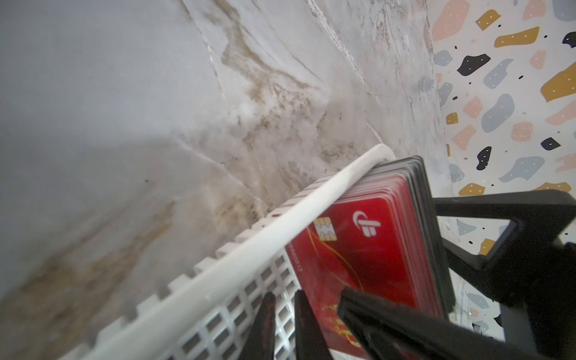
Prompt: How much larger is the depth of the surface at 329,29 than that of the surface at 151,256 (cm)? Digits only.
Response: 8.4

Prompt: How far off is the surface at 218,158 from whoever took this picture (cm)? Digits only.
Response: 8.9

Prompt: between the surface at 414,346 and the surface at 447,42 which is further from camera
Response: surface at 447,42

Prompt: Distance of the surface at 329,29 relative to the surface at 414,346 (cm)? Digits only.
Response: 18.4

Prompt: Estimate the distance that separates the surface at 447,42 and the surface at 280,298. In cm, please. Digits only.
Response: 54.5

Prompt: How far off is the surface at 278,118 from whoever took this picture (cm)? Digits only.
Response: 11.4

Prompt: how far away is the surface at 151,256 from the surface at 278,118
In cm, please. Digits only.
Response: 8.5

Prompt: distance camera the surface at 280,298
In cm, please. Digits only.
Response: 10.0

